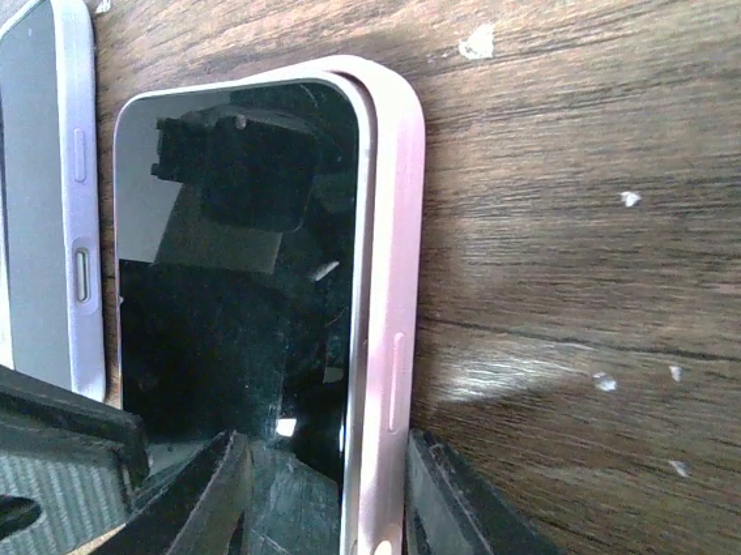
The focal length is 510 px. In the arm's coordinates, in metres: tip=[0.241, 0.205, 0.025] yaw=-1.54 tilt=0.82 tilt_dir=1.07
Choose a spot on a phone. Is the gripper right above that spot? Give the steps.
Phone: pixel (45, 110)
Where the gripper would land: (329, 462)
Error right in the picture ≈ -0.132 m
Error up in the picture ≈ 0.089 m
Picture right, in the arm's axes = (cos(yaw), sin(yaw)) = (cos(-1.54), sin(-1.54)) = (0.031, -1.000)
Picture up, in the arm's axes = (-sin(yaw), cos(yaw)) = (1.000, 0.031)
Move = error right · picture right + error up · picture up = -0.132 · (0.031, -1.000) + 0.089 · (1.000, 0.031) = (0.085, 0.135) m
New position = tip + move = (0.241, 0.205) + (0.085, 0.135) = (0.326, 0.340) m
Length of the move = √(0.085² + 0.135²) = 0.160 m
Lined up (within 0.02 m)? 0.160 ≥ 0.02, so no
